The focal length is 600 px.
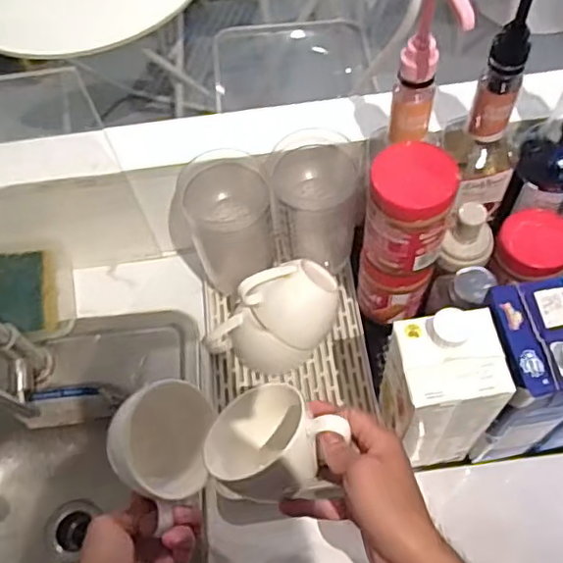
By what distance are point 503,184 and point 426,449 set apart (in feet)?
0.89

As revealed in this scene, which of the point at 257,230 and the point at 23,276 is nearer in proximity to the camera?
the point at 257,230

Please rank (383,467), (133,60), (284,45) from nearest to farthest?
(383,467)
(284,45)
(133,60)

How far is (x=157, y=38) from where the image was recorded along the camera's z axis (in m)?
1.77

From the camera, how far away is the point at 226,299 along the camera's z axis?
695 mm

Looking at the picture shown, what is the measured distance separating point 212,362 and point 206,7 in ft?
5.84

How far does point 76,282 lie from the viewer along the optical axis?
0.72 metres

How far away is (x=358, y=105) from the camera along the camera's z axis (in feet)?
2.05

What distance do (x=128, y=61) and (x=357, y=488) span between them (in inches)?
71.03

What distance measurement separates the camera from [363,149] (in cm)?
58.8

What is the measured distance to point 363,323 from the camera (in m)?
0.67

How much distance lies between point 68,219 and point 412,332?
18.44 inches

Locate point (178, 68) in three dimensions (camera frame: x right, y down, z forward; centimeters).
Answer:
(-25.0, -51.6, 145.8)

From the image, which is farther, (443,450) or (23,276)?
(23,276)

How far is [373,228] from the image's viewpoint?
20.98 inches

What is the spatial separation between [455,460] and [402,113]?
0.33 metres

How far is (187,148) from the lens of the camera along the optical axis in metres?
0.63

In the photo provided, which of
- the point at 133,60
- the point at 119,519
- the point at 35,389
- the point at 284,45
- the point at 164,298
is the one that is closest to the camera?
the point at 119,519

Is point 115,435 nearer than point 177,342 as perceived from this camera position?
Yes

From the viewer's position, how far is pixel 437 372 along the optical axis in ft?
1.47

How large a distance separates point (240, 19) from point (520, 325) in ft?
6.21

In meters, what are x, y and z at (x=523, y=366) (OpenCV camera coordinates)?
(0.178, 0.063, 0.444)

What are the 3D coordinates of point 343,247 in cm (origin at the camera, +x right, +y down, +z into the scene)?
(7.0, -3.8, 67.6)
